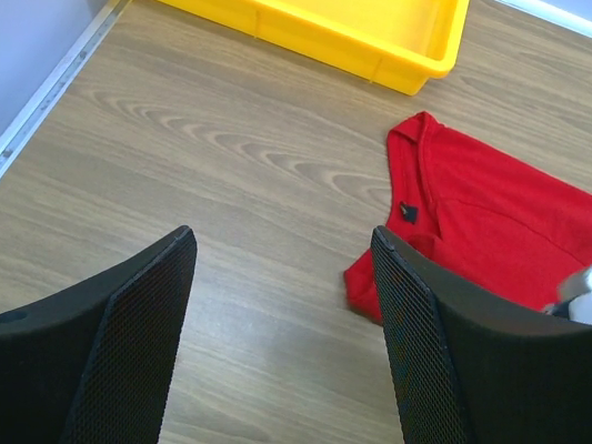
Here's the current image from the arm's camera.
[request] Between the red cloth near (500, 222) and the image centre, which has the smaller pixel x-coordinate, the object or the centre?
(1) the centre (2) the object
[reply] 1
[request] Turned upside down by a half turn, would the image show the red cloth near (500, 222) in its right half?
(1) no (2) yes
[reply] 1
